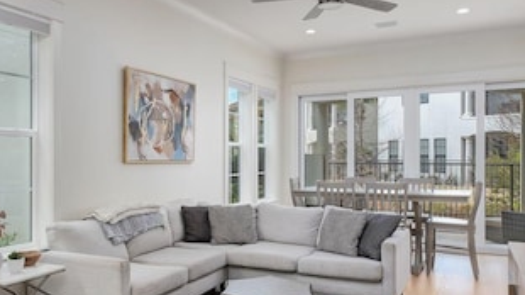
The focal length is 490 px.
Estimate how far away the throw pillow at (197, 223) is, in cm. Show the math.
Opposite edges: (195, 205), (195, 242)
Real size ≈ 34.2 cm
Size in pixels = 242 − 205 = 37 px
Depth = focal length × real size / size in pixels = 490 × 34.2 / 37 = 452.9 cm
